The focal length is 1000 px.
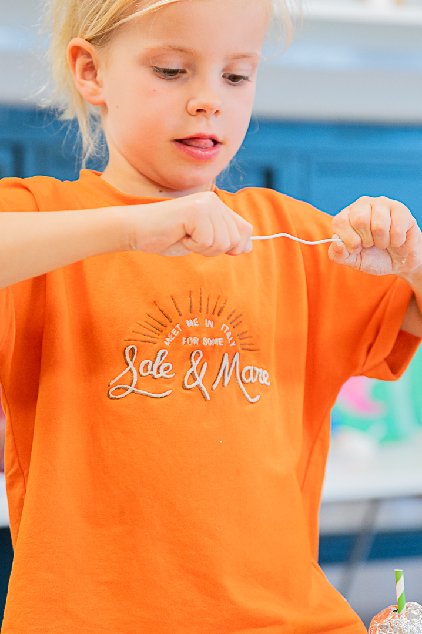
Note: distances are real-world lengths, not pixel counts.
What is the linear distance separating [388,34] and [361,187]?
539 millimetres

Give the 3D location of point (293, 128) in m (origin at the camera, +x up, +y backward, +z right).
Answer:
(0.50, -2.68, 0.22)

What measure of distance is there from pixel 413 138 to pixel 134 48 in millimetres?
1985

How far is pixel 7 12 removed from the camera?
2083mm

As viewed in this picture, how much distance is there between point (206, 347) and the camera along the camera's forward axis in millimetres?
986

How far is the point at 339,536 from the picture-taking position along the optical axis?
2.59 meters

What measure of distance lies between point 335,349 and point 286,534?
0.73ft

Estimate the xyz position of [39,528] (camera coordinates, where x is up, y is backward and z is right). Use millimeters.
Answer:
(-199, -930, -161)

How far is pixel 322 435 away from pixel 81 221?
1.37 feet

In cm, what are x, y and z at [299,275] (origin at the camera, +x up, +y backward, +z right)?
(4, -109, 10)

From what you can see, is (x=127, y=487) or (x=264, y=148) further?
(x=264, y=148)

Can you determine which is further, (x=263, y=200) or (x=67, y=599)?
(x=263, y=200)

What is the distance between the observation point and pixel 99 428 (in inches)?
37.8

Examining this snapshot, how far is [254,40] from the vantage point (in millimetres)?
969

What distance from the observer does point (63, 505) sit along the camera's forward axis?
3.08 feet

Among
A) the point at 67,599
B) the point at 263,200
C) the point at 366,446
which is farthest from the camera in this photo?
the point at 366,446

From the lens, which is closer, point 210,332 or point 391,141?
point 210,332

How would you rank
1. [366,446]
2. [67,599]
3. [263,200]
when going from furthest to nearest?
1. [366,446]
2. [263,200]
3. [67,599]

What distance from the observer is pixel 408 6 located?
2.58 metres

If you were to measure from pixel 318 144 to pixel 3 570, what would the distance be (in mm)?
1376

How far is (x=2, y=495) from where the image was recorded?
2.02 metres

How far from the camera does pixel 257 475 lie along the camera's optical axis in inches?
38.2
